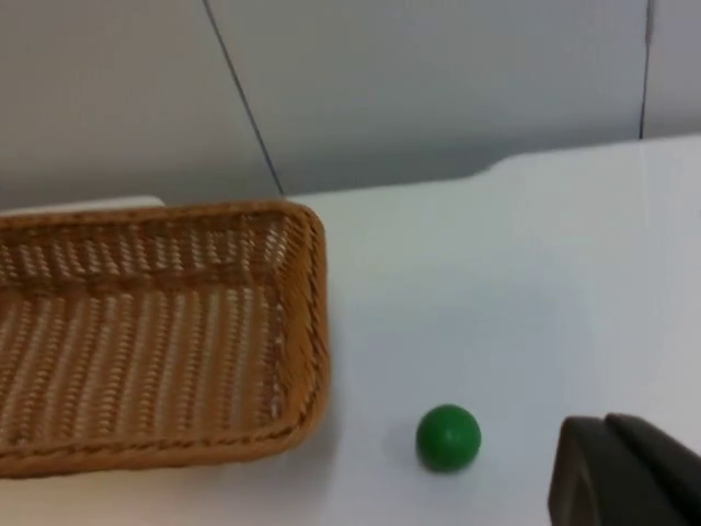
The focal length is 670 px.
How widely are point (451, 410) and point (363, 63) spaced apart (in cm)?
38.5

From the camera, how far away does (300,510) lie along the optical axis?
1.513 feet

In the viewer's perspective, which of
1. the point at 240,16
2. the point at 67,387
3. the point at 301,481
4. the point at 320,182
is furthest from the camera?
the point at 320,182

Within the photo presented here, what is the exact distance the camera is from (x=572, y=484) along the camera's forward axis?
110 millimetres

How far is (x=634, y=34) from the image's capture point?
0.62 m

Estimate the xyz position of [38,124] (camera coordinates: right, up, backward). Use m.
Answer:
(-0.363, 0.185, -0.789)

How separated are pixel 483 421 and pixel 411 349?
8.9 cm

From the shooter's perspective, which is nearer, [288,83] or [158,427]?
[158,427]

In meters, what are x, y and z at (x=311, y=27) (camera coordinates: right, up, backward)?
(-0.037, 0.248, -0.654)

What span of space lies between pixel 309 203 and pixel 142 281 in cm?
19.4

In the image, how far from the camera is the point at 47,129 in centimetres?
79.4

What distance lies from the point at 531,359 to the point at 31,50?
0.60 meters

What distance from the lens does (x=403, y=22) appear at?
2.091ft

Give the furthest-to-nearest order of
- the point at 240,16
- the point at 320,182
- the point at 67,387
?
the point at 320,182, the point at 240,16, the point at 67,387

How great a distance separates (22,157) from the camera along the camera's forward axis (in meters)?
0.83

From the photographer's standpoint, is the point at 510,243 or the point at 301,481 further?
the point at 510,243

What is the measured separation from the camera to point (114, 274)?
0.62m

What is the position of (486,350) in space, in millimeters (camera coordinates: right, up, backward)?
(107, -53, -520)

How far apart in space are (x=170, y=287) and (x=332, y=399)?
0.20 m

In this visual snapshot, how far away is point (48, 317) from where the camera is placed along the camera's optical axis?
63.4 cm

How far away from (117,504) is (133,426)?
0.187 ft

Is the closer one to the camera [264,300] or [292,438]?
[292,438]

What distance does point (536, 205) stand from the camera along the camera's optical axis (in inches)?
24.65
